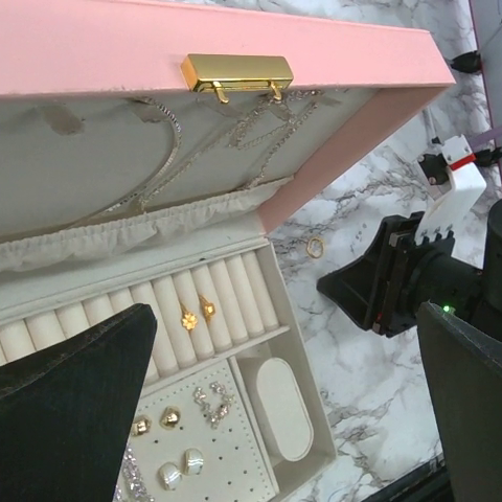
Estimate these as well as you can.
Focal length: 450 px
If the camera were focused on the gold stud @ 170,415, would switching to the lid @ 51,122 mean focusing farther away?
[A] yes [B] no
[B]

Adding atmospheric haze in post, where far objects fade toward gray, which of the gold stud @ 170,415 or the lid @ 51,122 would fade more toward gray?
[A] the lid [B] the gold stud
[B]

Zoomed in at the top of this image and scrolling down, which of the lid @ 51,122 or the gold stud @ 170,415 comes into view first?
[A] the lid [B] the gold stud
[A]

